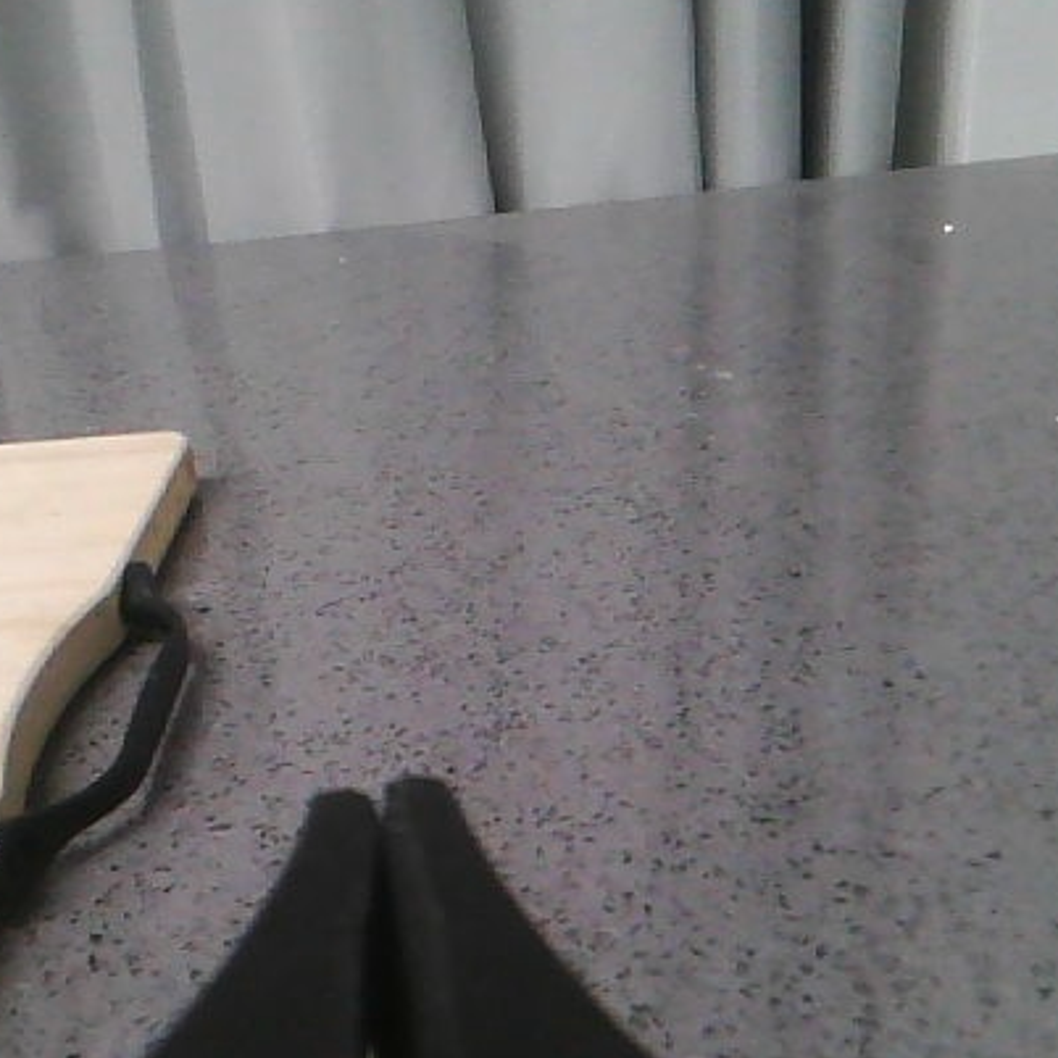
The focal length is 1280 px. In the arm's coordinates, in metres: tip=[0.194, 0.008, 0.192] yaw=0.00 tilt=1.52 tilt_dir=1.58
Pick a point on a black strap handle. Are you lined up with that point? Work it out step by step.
Black strap handle: pixel (17, 851)
Where the gripper would land, going straight down: below the image
Gap right in the image ≈ -0.074 m
Gap up in the image ≈ 0.090 m
Image right, in the arm's axes = (cos(yaw), sin(yaw)) = (cos(0.00), sin(0.00)) = (1.000, 0.000)
Image up, in the arm's axes = (-sin(yaw), cos(yaw)) = (0.000, 1.000)
Move = gap right × image right + gap up × image up = -0.074 × (1.000, 0.000) + 0.090 × (0.000, 1.000) = (-0.074, 0.090) m
Target = tip + move = (0.194, 0.008) + (-0.074, 0.090) = (0.120, 0.098) m
Length of the move = √((-0.074)² + 0.090²) = 0.117 m
Lined up (within 0.02 m)? 0.117 ≥ 0.02, so no
